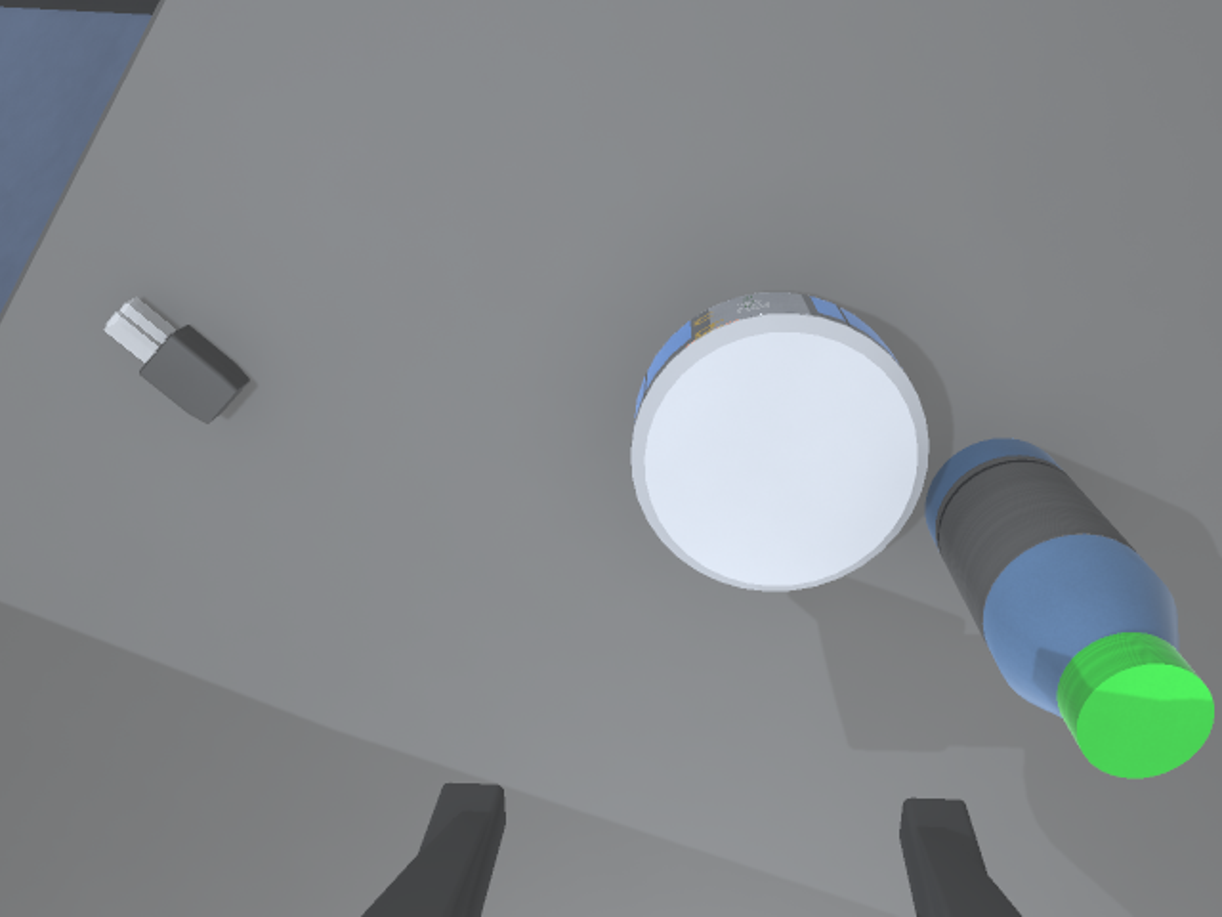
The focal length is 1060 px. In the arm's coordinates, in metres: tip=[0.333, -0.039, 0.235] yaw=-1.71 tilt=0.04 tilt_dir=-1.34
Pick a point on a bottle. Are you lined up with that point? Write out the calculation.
Bottle: at (1068, 608)
Spot straight below the gripper: (691, 462)
Offset right in the image ≈ 0.088 m
Offset up in the image ≈ -0.013 m
Image right, in the arm's axes = (cos(yaw), sin(yaw)) = (cos(-1.71), sin(-1.71)) = (-0.139, -0.990)
Image up, in the arm's axes = (-sin(yaw), cos(yaw)) = (0.990, -0.139)
Move = offset right × image right + offset up × image up = 0.088 × (-0.139, -0.990) + (-0.013) × (0.990, -0.139) = (-0.025, -0.085) m
Goal = tip + move = (0.333, -0.039) + (-0.025, -0.085) = (0.308, -0.124) m
Distance to move = √((-0.025)² + (-0.085)²) = 0.089 m
Lined up (within 0.02 m)? 0.089 ≥ 0.02, so no
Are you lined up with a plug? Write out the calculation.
Plug: at (178, 362)
Spot straight below the gripper: (691, 462)
Offset right in the image ≈ -0.150 m
Offset up in the image ≈ 0.020 m
Image right, in the arm's axes = (cos(yaw), sin(yaw)) = (cos(-1.71), sin(-1.71)) = (-0.139, -0.990)
Image up, in the arm's axes = (-sin(yaw), cos(yaw)) = (0.990, -0.139)
Move = offset right × image right + offset up × image up = -0.150 × (-0.139, -0.990) + 0.020 × (0.990, -0.139) = (0.041, 0.146) m
Goal = tip + move = (0.333, -0.039) + (0.041, 0.146) = (0.374, 0.107) m
Distance to move = √(0.041² + 0.146²) = 0.152 m
Lined up (within 0.02 m)? 0.152 ≥ 0.02, so no
